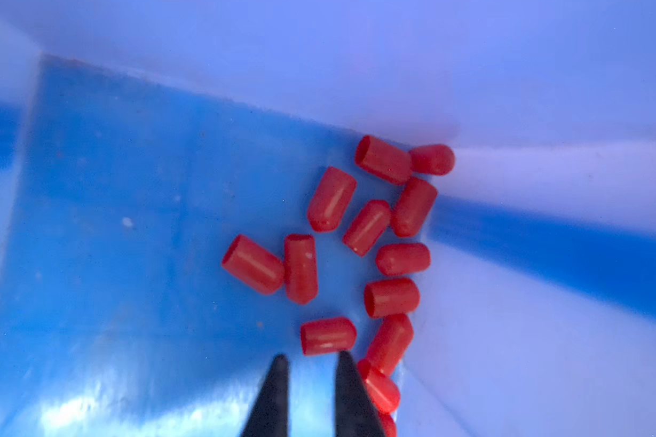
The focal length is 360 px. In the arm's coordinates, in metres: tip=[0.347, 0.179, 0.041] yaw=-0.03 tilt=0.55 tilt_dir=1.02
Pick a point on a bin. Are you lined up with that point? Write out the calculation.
Bin: pixel (64, 160)
Going straight down, the gripper lands at: (300, 338)
Offset right in the image ≈ -0.067 m
Offset up in the image ≈ 0.052 m
Image right, in the arm's axes = (cos(yaw), sin(yaw)) = (cos(-0.03), sin(-0.03)) = (1.000, -0.030)
Image up, in the arm's axes = (-sin(yaw), cos(yaw)) = (0.030, 1.000)
Move = offset right × image right + offset up × image up = -0.067 × (1.000, -0.030) + 0.052 × (0.030, 1.000) = (-0.065, 0.054) m
New position = tip + move = (0.347, 0.179) + (-0.065, 0.054) = (0.282, 0.233) m
Distance to move = √((-0.065)² + 0.054²) = 0.085 m
Lined up (within 0.02 m)? 0.085 ≥ 0.02, so no
